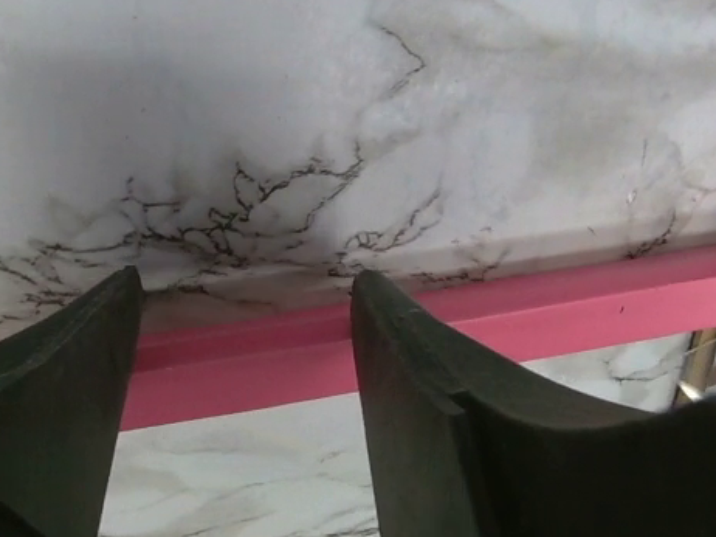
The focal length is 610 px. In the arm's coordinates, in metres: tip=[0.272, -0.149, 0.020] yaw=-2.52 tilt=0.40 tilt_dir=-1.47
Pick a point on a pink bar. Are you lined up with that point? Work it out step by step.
Pink bar: at (293, 357)
Spot straight below the gripper: (244, 269)
Offset right in the picture ≈ 0.009 m
Offset up in the picture ≈ -0.016 m
Picture right, in the arm's axes = (cos(yaw), sin(yaw)) = (cos(-2.52), sin(-2.52)) = (-0.813, -0.582)
Picture up, in the arm's axes = (-sin(yaw), cos(yaw)) = (0.582, -0.813)
Move = offset right × picture right + offset up × picture up = 0.009 × (-0.813, -0.582) + (-0.016) × (0.582, -0.813) = (-0.017, 0.008) m
New position = tip + move = (0.272, -0.149) + (-0.017, 0.008) = (0.255, -0.141) m
Length of the move = √((-0.017)² + 0.008²) = 0.019 m
Lined up (within 0.02 m)? 0.019 < 0.02, so yes
